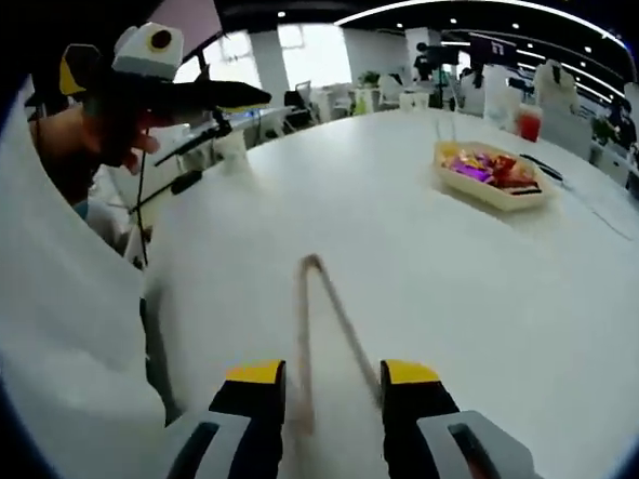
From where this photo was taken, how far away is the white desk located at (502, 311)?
The camera depth at the white desk located at (502, 311) is 12.7 centimetres.

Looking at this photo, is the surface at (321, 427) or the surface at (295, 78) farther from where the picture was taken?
In this photo, of the surface at (321, 427) and the surface at (295, 78), the more distant one is the surface at (295, 78).

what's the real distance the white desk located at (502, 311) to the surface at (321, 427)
The 3D distance between the white desk located at (502, 311) and the surface at (321, 427) comes to 15.3 centimetres.

